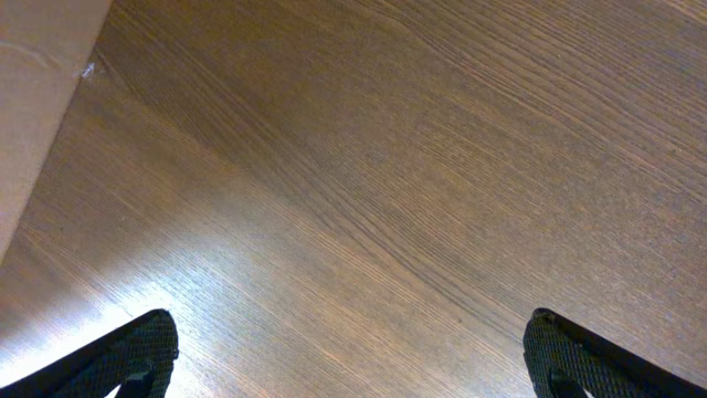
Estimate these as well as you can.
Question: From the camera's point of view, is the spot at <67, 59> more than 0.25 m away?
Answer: yes

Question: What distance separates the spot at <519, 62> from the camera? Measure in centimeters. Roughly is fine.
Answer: 28

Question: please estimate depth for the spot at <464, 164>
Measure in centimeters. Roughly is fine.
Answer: 29

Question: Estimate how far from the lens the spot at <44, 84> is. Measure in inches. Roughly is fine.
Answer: 14

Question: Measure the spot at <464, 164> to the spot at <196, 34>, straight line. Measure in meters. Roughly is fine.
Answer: 0.27

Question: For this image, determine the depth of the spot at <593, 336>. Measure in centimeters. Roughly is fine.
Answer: 8

